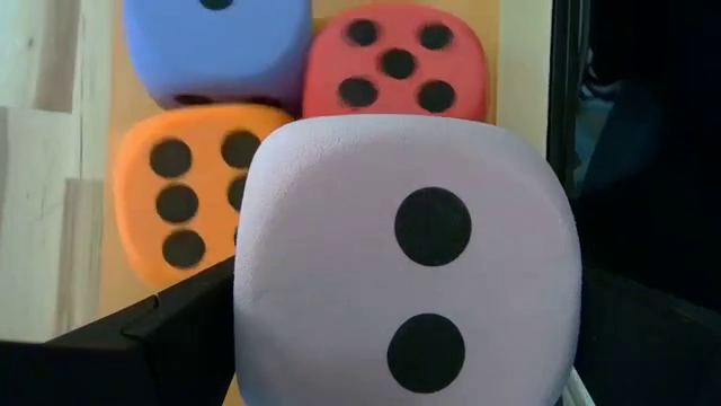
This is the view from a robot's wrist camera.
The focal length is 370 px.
Question: Estimate the distance between the camera and the flat orange tray at (517, 68).
Answer: approx. 27.1cm

Question: Estimate the distance between the camera and the light pink die at (407, 259).
Answer: approx. 8.3cm

Question: Estimate the distance between the camera and the purple die at (214, 45).
Answer: approx. 16.4cm

Question: Estimate the distance between the camera and point (151, 199).
Answer: approx. 15.0cm

Question: Estimate the distance between the camera and point (374, 263).
Answer: approx. 8.2cm

Question: Estimate the distance between the camera and point (442, 298).
Answer: approx. 8.3cm

Question: Camera-to-point (238, 352) range?
Answer: approx. 8.4cm

Question: I need to know which is nearer the camera, point (178, 211) or point (451, 289).
Answer: point (451, 289)

